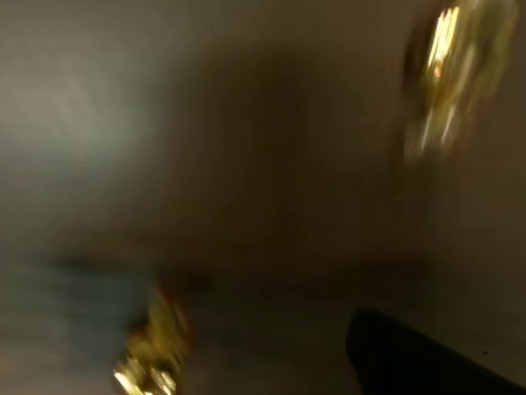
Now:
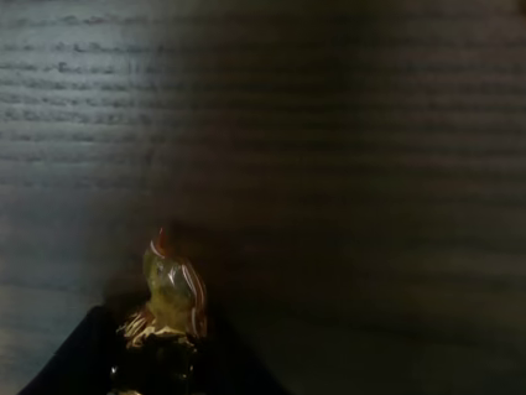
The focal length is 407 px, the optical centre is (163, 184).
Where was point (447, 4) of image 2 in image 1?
[344, 153]
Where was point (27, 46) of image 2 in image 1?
[73, 160]
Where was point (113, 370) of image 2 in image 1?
on the gripper
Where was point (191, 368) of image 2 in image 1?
on the gripper
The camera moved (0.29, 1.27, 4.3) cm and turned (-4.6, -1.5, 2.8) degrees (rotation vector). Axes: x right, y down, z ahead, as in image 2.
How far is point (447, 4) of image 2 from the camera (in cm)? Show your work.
In image 1: (344, 153)
Lens distortion: small
With the camera's turn undone = (344, 153) rotated by (4.6, 1.5, -2.8) degrees = (356, 110)
Disparity in y = 110 - 4 = 106 px
Pixels from centre = 110 - 184 = -74 px
Depth = (focal length · move down - pixels from centre · move ahead) / disparity = (407 · 1.27 - (-74) · 4.3) / 106 = (516.89 - (-318.2)) / 106 = 835.09 / 106 = 7.9 cm
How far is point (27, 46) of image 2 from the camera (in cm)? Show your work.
In image 1: (73, 160)
Lens distortion: small
With the camera's turn undone = (73, 160) rotated by (4.6, 1.5, -2.8) degrees = (82, 131)
Disparity in y = 131 - 46 = 85 px
Pixels from centre = 131 - 184 = -53 px
Depth = (focal length · move down - pixels from centre · move ahead) / disparity = (407 · 1.27 - (-53) · 4.3) / 85 = (516.89 - (-227.9)) / 85 = 744.79 / 85 = 8.8 cm
